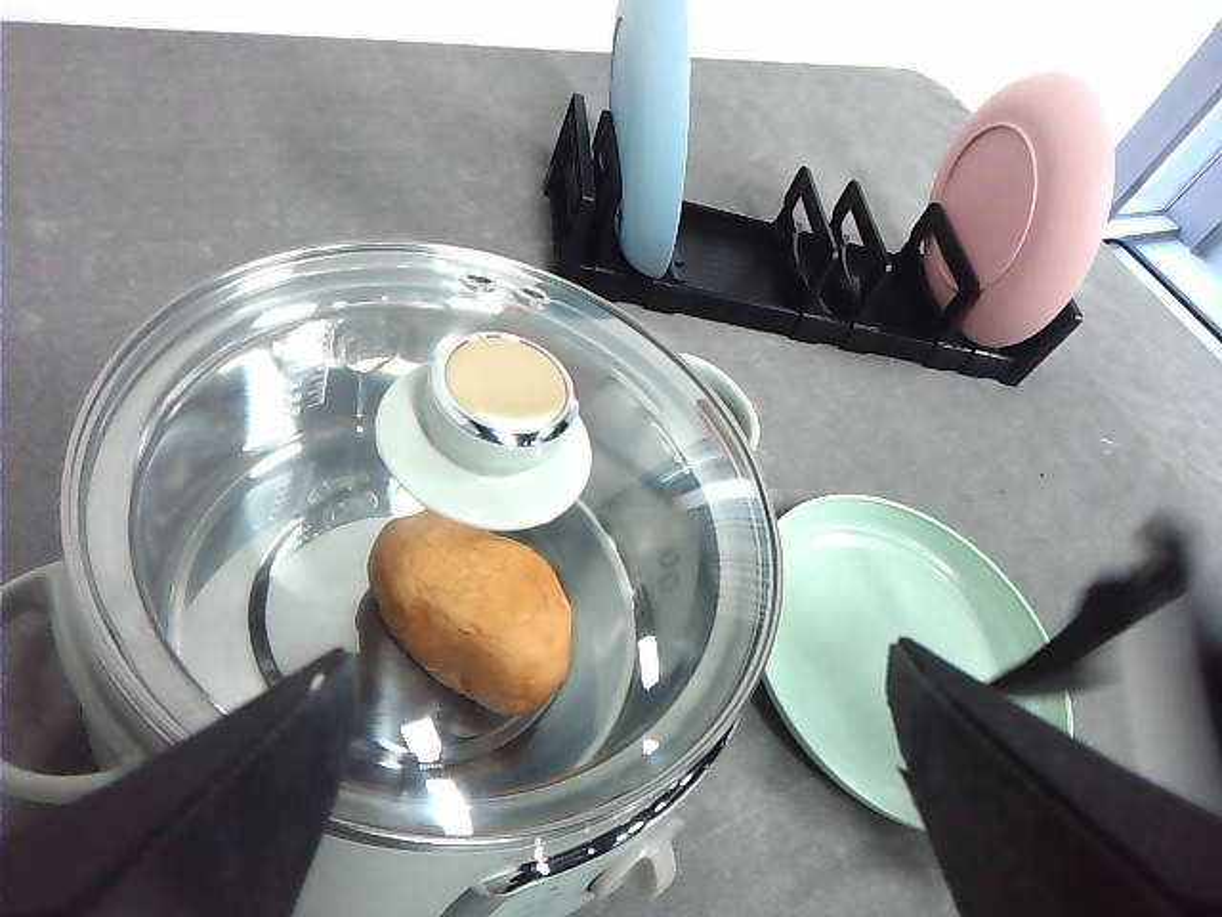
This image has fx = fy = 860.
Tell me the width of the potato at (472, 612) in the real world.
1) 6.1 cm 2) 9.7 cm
1)
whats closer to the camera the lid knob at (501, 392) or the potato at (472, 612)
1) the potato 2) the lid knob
2)
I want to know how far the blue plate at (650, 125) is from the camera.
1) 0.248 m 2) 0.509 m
2)
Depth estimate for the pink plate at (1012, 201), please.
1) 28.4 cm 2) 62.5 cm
2)
